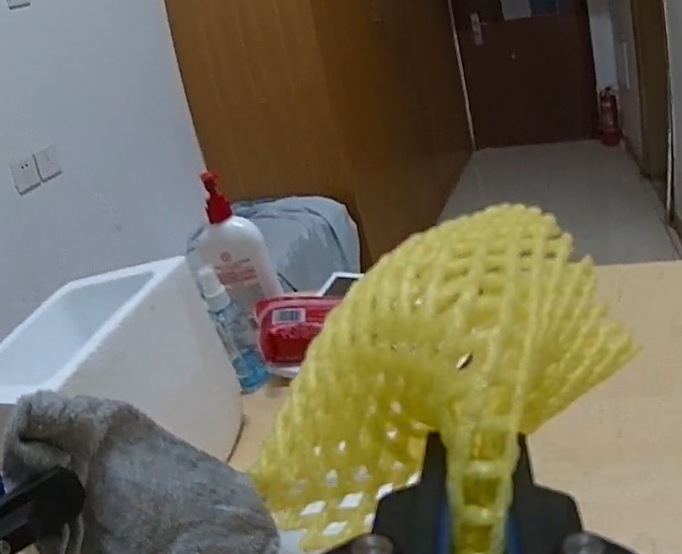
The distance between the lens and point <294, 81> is 168.6 centimeters.
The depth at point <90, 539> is 16.2 centimeters.
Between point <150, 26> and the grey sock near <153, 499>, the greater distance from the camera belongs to point <150, 26>.
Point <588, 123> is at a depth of 357.2 centimeters.
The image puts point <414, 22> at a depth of 268.1 centimeters.
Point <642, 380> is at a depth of 34.7 centimeters.
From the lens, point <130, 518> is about 17.1 centimeters away.
